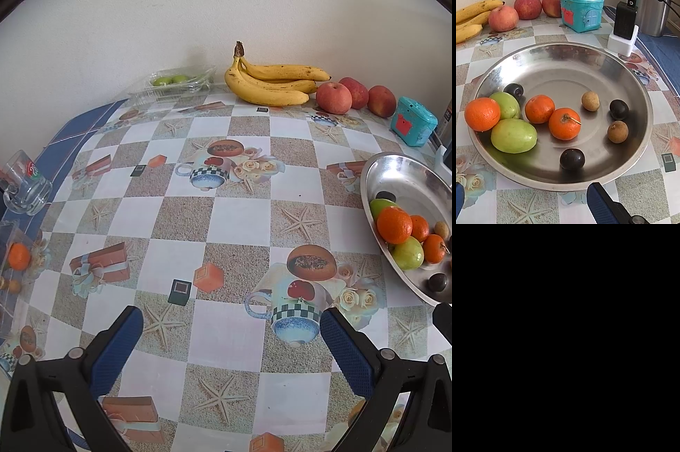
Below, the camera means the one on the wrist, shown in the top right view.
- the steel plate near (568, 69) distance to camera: 290 millimetres
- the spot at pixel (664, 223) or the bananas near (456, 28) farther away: the bananas near (456, 28)
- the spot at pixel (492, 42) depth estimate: 348 millimetres
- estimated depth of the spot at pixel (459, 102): 245 millimetres
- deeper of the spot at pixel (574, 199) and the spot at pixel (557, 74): the spot at pixel (557, 74)
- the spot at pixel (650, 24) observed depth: 393 millimetres
